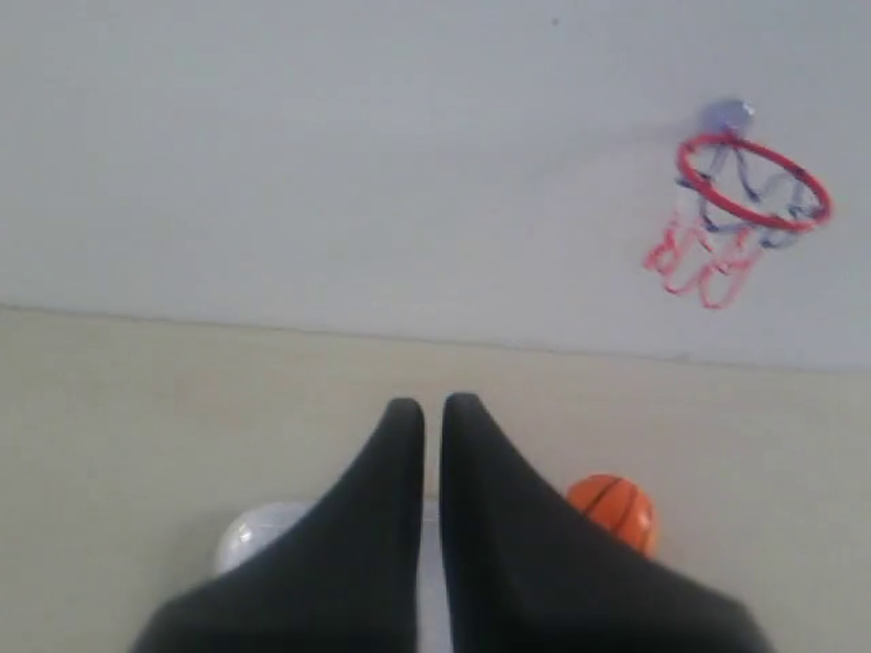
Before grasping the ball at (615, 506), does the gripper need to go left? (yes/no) no
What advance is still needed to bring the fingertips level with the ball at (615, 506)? ~0.235 meters
